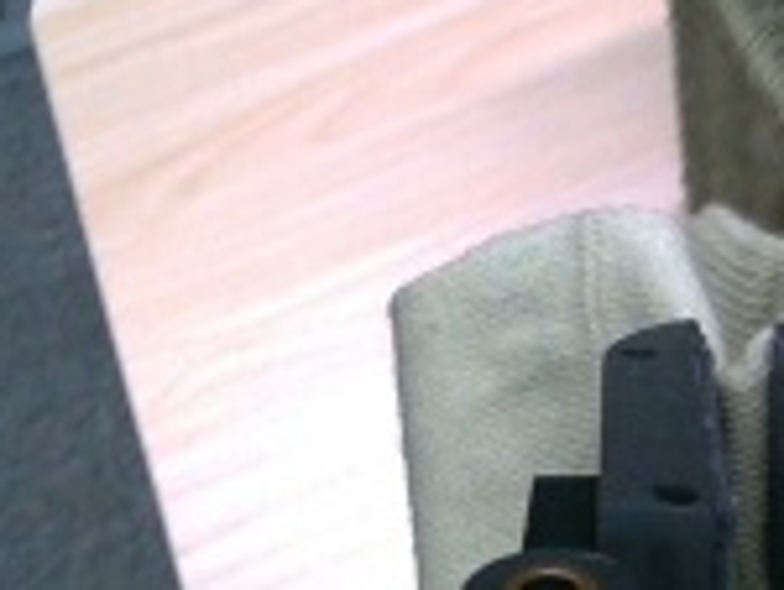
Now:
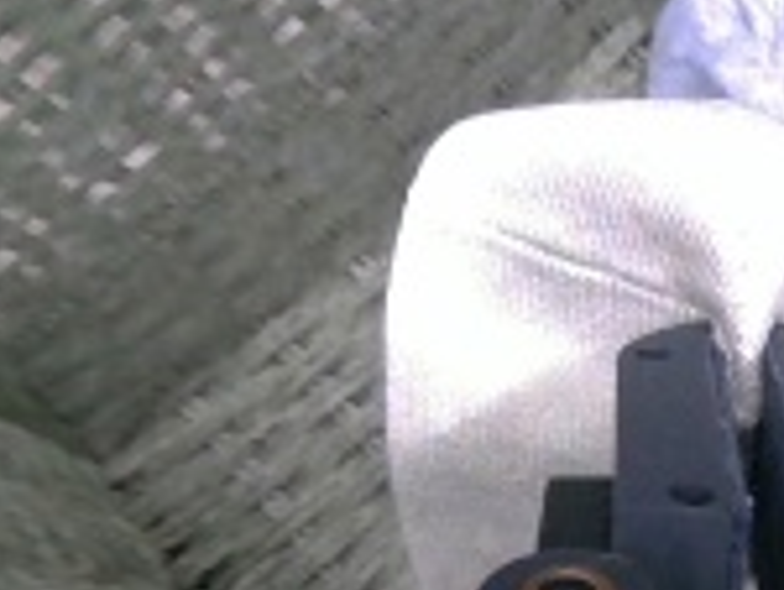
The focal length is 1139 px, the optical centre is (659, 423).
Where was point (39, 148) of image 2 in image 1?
out of view
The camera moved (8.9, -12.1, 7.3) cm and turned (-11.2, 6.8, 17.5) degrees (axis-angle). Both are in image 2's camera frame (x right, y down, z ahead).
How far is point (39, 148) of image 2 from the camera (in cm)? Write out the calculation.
In image 1: out of view, so can't triangulate
Estimated depth: about 22.0 cm
